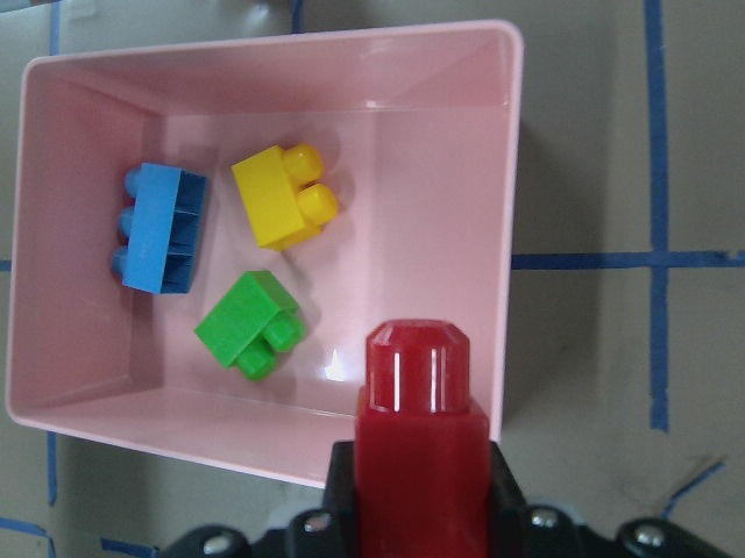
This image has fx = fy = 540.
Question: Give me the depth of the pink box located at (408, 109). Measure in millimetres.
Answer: approx. 378 millimetres

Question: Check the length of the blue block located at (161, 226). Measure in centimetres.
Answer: approx. 9.5 centimetres

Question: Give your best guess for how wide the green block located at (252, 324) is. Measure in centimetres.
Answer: approx. 6.9 centimetres

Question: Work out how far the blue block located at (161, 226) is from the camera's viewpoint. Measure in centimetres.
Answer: approx. 40.2 centimetres

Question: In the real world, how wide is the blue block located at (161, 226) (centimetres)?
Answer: approx. 6.2 centimetres

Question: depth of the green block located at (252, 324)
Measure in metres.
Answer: approx. 0.378 metres

